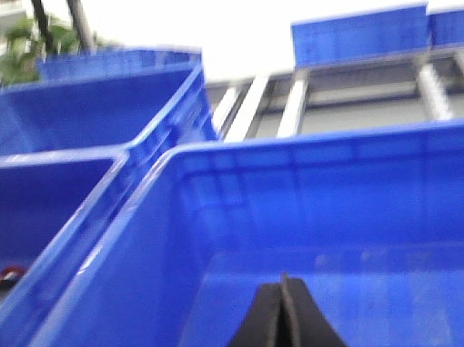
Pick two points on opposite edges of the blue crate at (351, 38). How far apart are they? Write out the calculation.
Physical span ≈ 41.6 cm
Opposite edges: (294, 46), (426, 26)
Span in the image = √((426 − 294)² + (46 − 26)²) = 134 px
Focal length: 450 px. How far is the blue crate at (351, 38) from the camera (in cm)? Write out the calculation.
Depth = focal length × physical span / span in the image = 450 × 41.6 / 134 = 139.7 cm
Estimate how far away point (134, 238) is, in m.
0.411
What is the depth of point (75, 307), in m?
0.328
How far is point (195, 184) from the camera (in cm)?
53.1
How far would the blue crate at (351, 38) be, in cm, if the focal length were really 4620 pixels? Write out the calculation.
Depth = focal length × physical span / span in the image = 4620 × 41.6 / 134 = 1434.3 cm
